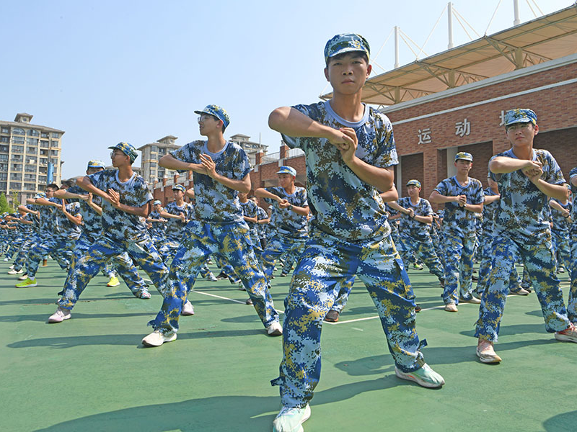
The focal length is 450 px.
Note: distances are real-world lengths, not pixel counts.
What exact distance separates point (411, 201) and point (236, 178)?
5340mm

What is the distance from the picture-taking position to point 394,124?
2287cm

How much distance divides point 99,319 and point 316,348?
13.7 ft

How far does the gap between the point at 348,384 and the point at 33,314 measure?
4.86 m

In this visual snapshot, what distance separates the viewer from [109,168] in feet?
20.0

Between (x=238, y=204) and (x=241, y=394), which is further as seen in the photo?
(x=238, y=204)

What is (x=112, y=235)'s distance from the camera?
5693mm

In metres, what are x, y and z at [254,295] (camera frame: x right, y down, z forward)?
(-0.35, 0.85, 4.75)

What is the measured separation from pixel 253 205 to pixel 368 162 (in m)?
9.44

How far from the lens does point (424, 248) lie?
27.9ft

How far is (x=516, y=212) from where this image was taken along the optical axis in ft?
13.3

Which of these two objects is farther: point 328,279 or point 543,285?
point 543,285

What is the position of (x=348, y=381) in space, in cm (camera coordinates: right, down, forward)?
(43, 120, 322)

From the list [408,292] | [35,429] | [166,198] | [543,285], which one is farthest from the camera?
[166,198]

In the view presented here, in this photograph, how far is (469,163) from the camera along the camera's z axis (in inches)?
257

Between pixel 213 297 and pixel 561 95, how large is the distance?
1587 cm

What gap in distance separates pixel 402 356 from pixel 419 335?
1851 millimetres

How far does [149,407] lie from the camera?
9.00 feet

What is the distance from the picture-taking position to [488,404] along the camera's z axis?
277 cm

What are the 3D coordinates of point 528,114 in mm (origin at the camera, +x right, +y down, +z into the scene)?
(2137, -903, 3936)

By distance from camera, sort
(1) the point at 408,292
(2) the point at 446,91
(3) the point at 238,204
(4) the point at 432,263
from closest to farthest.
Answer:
(1) the point at 408,292 < (3) the point at 238,204 < (4) the point at 432,263 < (2) the point at 446,91

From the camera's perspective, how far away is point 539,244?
401cm

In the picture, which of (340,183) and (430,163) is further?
(430,163)
